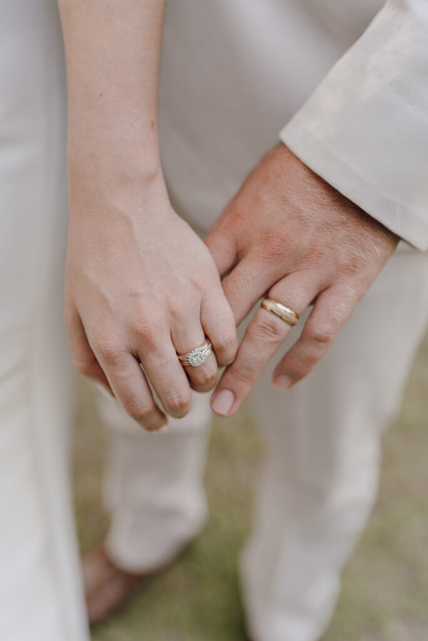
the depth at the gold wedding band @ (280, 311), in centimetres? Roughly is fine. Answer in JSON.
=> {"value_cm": 50}
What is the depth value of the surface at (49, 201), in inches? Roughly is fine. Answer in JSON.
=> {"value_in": 22}
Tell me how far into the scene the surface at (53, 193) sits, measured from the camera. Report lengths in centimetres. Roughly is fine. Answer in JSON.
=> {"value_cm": 56}
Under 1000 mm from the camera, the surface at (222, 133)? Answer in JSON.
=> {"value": true}
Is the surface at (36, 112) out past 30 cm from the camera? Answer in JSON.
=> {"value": true}
